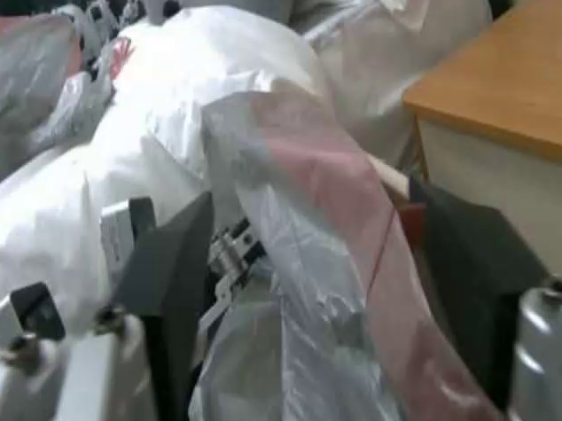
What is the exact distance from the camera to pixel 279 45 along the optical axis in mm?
537

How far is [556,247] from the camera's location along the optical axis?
446 millimetres

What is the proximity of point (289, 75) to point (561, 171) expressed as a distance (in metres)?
0.276

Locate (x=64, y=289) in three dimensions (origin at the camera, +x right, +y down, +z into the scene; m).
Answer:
(-0.252, 0.068, 0.501)

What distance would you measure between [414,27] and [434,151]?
165 mm

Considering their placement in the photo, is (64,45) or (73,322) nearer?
(73,322)

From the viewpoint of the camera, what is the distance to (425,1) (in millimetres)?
633

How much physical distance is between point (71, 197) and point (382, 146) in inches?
17.14

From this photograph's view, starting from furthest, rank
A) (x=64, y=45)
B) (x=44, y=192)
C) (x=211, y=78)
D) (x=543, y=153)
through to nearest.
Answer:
(x=64, y=45) > (x=44, y=192) > (x=211, y=78) > (x=543, y=153)

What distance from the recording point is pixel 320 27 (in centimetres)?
62.5

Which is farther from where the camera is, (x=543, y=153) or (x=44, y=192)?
(x=44, y=192)

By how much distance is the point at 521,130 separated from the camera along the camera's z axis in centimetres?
40.7

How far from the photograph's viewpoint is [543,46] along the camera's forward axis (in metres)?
0.492

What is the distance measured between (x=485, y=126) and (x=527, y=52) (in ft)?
0.405

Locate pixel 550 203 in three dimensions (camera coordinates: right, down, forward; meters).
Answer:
(0.269, -0.006, 0.427)

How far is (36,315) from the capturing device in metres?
0.304

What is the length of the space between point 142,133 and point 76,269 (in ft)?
0.476

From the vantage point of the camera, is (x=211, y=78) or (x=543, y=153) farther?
(x=211, y=78)

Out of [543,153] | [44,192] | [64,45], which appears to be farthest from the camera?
[64,45]

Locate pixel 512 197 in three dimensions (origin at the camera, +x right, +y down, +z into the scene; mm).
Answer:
(255, -11, 471)

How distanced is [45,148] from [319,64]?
44.1 centimetres

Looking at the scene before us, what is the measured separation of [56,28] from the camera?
80.9 centimetres

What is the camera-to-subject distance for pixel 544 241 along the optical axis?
457 mm
